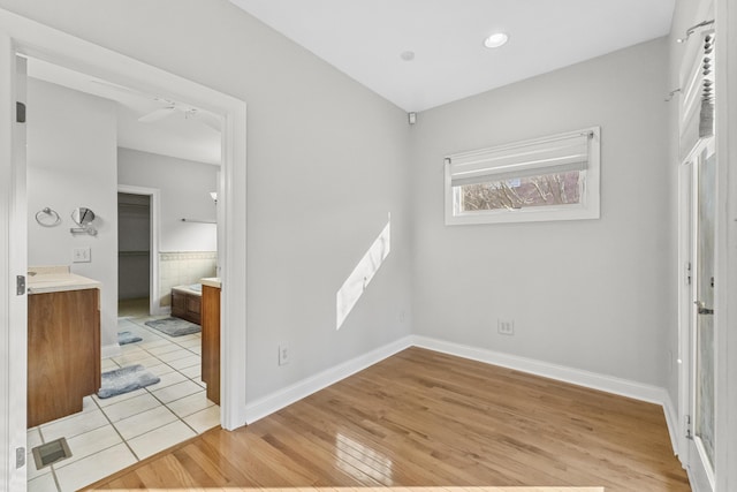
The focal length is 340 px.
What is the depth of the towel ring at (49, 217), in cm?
318.4
